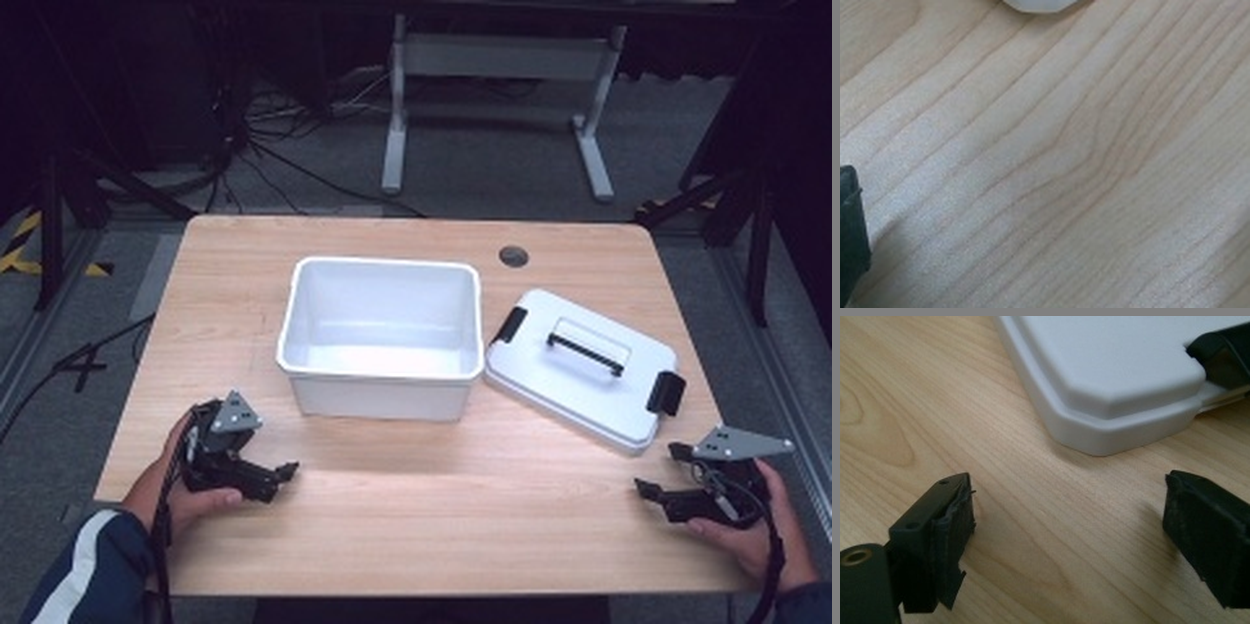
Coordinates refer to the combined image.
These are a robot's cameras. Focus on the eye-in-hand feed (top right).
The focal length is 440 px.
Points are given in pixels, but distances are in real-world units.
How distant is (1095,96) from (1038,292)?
2.37 inches

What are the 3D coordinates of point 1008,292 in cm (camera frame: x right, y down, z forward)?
(-0.9, 3.3, 10.4)

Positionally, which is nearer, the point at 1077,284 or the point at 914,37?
the point at 1077,284

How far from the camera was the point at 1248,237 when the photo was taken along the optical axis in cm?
11.3

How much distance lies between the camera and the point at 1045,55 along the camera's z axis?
0.460 feet

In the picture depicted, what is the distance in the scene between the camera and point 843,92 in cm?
13.0

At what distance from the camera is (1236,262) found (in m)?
0.110

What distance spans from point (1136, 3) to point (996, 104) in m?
0.062

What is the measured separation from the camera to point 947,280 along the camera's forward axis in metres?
0.105

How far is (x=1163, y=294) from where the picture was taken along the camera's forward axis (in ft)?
0.346

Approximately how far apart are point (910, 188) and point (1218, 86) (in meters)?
0.096

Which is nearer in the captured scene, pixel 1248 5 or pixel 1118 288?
pixel 1118 288

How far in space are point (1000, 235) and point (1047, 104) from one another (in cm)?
4.2

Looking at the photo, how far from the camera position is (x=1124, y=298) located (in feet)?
0.344

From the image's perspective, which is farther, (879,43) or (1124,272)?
(879,43)

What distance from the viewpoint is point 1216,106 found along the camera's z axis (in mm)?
133

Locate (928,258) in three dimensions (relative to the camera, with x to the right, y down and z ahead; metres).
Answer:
(-0.029, 0.026, 0.108)

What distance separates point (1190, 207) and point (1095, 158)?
28 mm

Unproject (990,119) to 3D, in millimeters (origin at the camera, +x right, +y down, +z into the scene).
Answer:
(-16, -10, 128)

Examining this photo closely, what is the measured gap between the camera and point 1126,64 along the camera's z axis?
14.0 centimetres
